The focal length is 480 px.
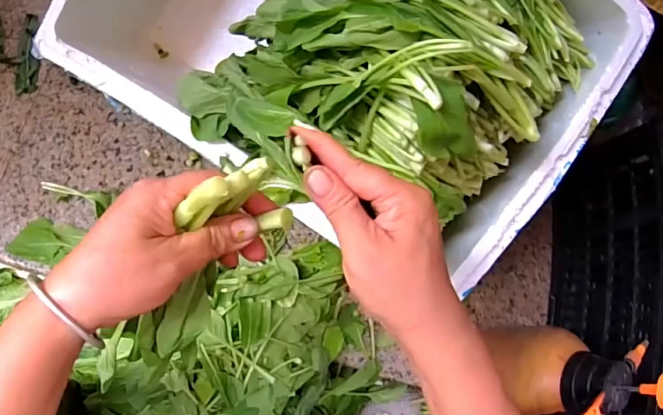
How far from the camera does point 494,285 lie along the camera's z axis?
0.743m

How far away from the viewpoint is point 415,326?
0.829 ft

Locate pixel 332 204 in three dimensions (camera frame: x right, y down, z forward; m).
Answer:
(0.001, -0.002, 0.269)

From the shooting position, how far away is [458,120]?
0.365 m

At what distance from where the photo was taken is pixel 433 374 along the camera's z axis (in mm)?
258

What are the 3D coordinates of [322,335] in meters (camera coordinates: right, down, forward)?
(-0.009, 0.164, 0.608)

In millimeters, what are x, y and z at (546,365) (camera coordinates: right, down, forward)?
(258, 164, 496)

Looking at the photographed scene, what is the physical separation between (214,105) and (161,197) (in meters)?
0.242

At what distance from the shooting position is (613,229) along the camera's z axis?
26.41 inches

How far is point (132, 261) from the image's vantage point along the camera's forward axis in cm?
22.5

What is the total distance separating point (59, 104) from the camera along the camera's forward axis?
2.075 feet

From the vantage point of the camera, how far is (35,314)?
208 mm

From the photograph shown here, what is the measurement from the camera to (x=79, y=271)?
0.218 m
